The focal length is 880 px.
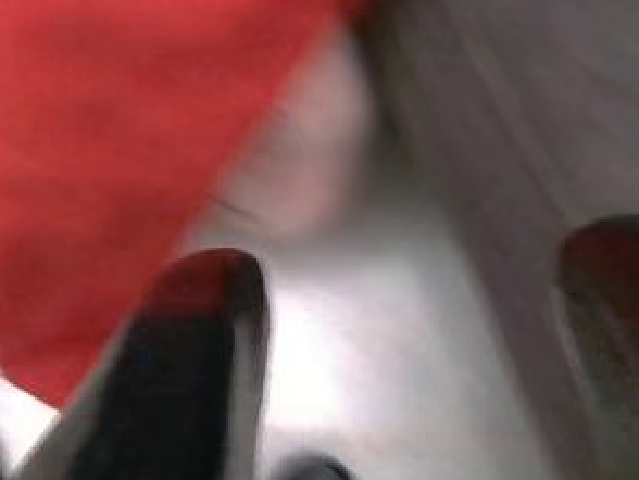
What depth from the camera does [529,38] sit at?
257 millimetres

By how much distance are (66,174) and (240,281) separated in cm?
31.5

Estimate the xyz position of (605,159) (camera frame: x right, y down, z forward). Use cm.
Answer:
(7.9, -2.2, 24.7)

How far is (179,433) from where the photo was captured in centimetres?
6.3

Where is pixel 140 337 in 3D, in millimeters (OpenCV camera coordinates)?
(-15, 8, 73)

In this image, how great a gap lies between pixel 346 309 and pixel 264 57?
1.101ft

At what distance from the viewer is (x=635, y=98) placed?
237 mm

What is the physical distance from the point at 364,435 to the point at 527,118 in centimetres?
39.4

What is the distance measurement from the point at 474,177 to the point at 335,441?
14.20 inches

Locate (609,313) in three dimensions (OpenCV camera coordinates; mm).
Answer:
(28, 7, 86)

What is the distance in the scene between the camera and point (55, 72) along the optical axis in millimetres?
326

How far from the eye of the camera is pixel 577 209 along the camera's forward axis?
0.846 ft

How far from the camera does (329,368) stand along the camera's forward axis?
62.5 centimetres

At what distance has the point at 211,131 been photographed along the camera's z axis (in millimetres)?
357

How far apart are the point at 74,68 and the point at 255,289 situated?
0.254 m

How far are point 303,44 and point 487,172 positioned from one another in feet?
0.272

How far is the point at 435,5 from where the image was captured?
0.282m

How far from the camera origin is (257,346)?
0.087m
